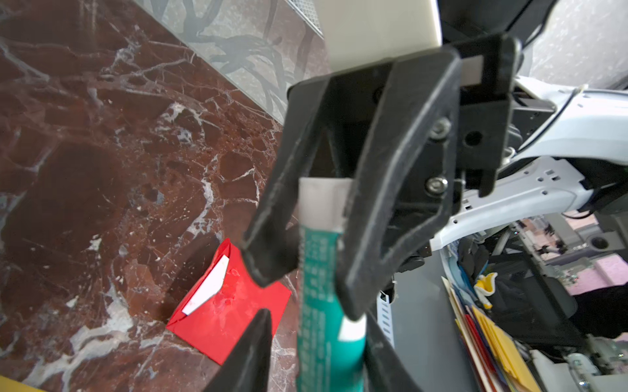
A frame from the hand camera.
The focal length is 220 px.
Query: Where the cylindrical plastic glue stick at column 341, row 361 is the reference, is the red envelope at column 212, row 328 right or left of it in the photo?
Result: Left.
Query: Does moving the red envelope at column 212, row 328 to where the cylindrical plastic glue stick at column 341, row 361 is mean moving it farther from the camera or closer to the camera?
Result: Closer.
